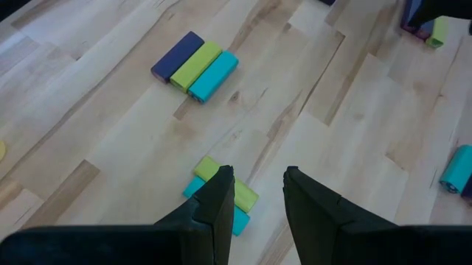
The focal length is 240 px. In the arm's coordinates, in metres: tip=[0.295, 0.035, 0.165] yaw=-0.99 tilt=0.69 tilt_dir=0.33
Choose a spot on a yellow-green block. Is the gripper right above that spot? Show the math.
Yellow-green block: at (200, 59)
Where the gripper would land: (216, 198)
Gap right in the image ≈ -0.027 m
Gap up in the image ≈ 0.167 m
Image right, in the arm's axes = (cos(yaw), sin(yaw)) = (cos(-0.99), sin(-0.99)) = (0.549, -0.836)
Image up, in the arm's axes = (-sin(yaw), cos(yaw)) = (0.836, 0.549)
Move = gap right * image right + gap up * image up = -0.027 * (0.549, -0.836) + 0.167 * (0.836, 0.549) = (0.125, 0.114) m
Target = tip + move = (0.295, 0.035) + (0.125, 0.114) = (0.420, 0.149) m
Distance to move = sqrt(0.125^2 + 0.114^2) = 0.169 m
Lined up (within 0.02 m)? 0.169 >= 0.02, so no
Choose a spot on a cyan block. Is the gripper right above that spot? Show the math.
Cyan block: at (222, 67)
Where the gripper would land: (216, 198)
Gap right in the image ≈ 0.001 m
Gap up in the image ≈ 0.160 m
Image right, in the arm's axes = (cos(yaw), sin(yaw)) = (cos(-0.99), sin(-0.99)) = (0.549, -0.836)
Image up, in the arm's axes = (-sin(yaw), cos(yaw)) = (0.836, 0.549)
Move = gap right * image right + gap up * image up = 0.001 * (0.549, -0.836) + 0.160 * (0.836, 0.549) = (0.134, 0.087) m
Target = tip + move = (0.295, 0.035) + (0.134, 0.087) = (0.429, 0.122) m
Distance to move = sqrt(0.134^2 + 0.087^2) = 0.160 m
Lined up (within 0.02 m)? 0.160 >= 0.02, so no
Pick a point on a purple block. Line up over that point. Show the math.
Purple block: at (182, 51)
Where the gripper would land: (216, 198)
Gap right in the image ≈ -0.051 m
Gap up in the image ≈ 0.178 m
Image right, in the arm's axes = (cos(yaw), sin(yaw)) = (cos(-0.99), sin(-0.99)) = (0.549, -0.836)
Image up, in the arm's axes = (-sin(yaw), cos(yaw)) = (0.836, 0.549)
Move = gap right * image right + gap up * image up = -0.051 * (0.549, -0.836) + 0.178 * (0.836, 0.549) = (0.121, 0.140) m
Target = tip + move = (0.295, 0.035) + (0.121, 0.140) = (0.416, 0.175) m
Distance to move = sqrt(0.121^2 + 0.140^2) = 0.185 m
Lined up already (within 0.02 m)? 0.185 >= 0.02, so no
